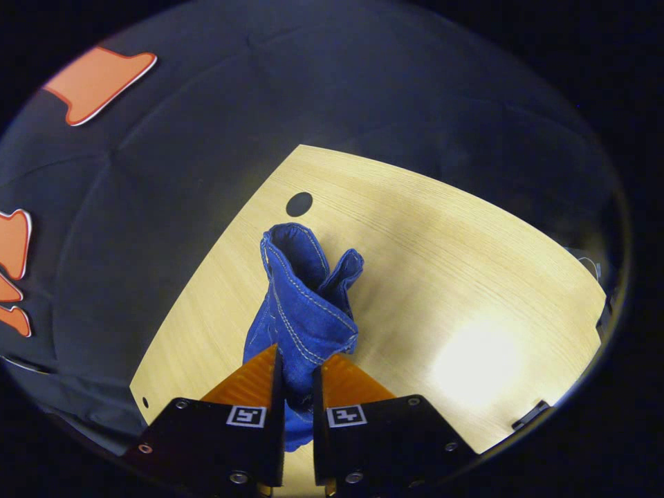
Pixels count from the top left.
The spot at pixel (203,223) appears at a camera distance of 394 mm.
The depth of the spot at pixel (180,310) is 419 mm.
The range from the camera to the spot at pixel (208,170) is 333 mm.
